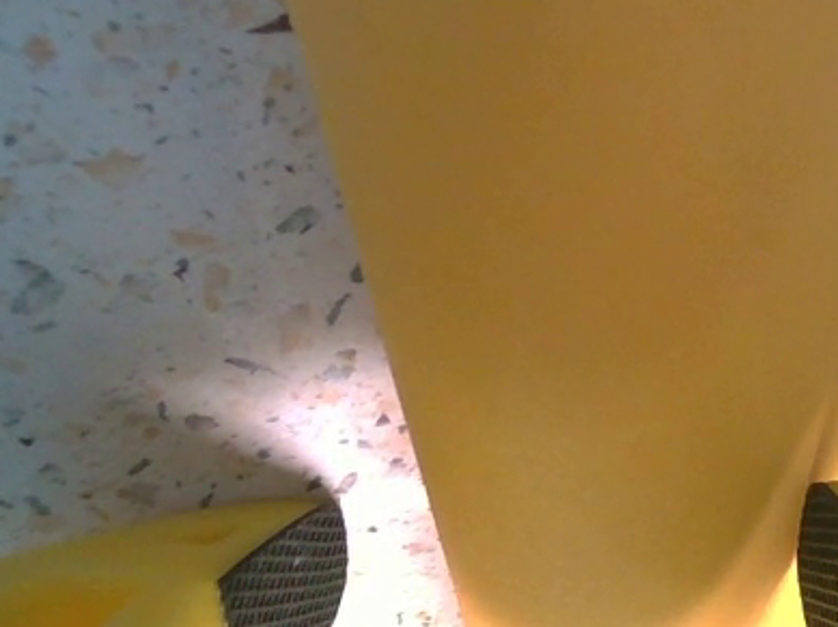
(1) Relative to the hand, does the paper seen at (720, 85) fall on the left or right?
Solution: Right
(2) how far do I still have to push forward to be even with the paper seen at (720, 85)
Use cm.
Solution: About 0.6 cm
